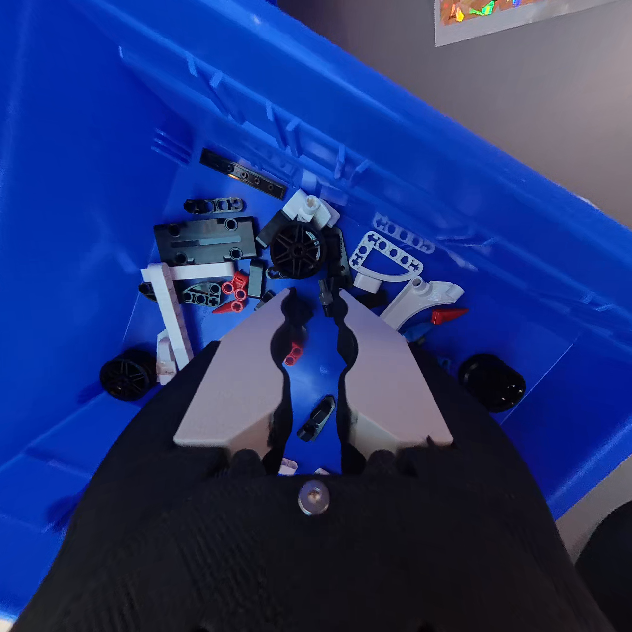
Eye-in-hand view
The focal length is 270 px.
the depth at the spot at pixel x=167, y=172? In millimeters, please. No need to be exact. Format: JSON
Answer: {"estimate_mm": 141}
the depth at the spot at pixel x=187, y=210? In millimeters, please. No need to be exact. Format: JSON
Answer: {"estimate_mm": 147}
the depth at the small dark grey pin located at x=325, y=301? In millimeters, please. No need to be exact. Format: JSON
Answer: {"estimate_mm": 158}
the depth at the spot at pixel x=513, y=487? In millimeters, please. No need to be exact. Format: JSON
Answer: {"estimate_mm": 56}
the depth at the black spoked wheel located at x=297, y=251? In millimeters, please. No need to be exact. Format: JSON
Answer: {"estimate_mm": 145}
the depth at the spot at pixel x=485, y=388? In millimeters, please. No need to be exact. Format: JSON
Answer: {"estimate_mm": 165}
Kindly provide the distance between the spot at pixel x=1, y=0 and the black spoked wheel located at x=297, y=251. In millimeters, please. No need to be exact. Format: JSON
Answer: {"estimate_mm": 112}
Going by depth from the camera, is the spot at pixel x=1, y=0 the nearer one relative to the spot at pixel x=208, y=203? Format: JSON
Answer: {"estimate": true}
